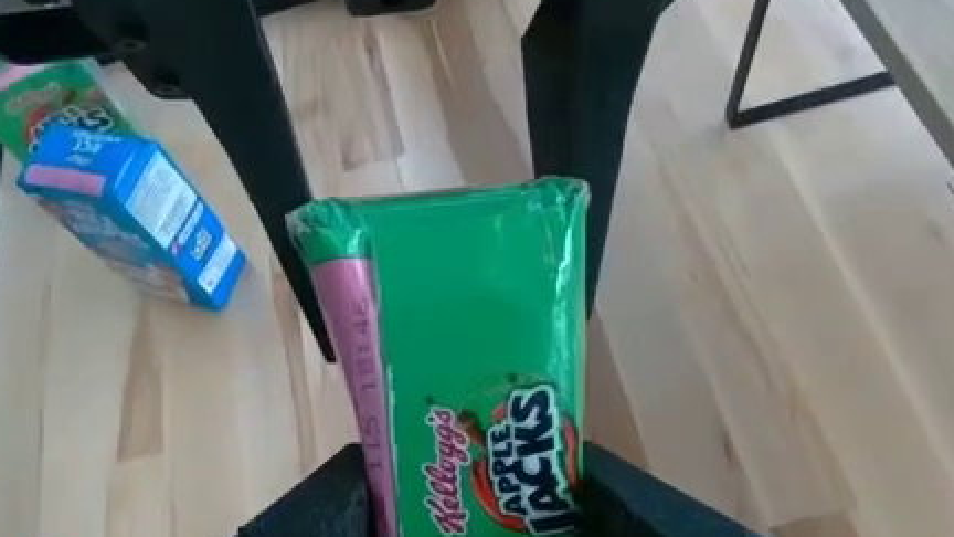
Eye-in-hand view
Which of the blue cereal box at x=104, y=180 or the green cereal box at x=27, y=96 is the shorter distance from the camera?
The blue cereal box

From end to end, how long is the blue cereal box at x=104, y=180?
5.4 in

